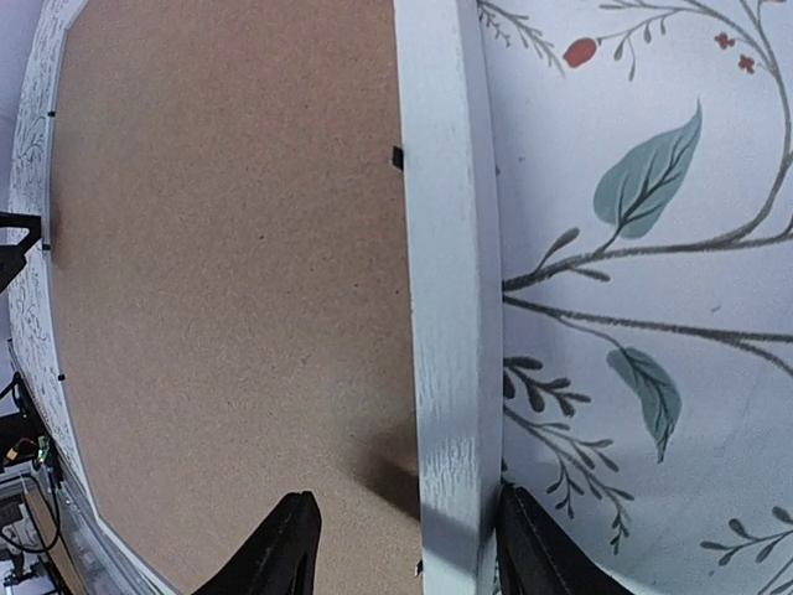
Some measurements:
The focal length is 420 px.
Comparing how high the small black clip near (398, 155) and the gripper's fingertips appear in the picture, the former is higher.
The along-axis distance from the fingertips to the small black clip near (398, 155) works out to 3.8 centimetres.
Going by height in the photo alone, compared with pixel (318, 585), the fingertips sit higher.
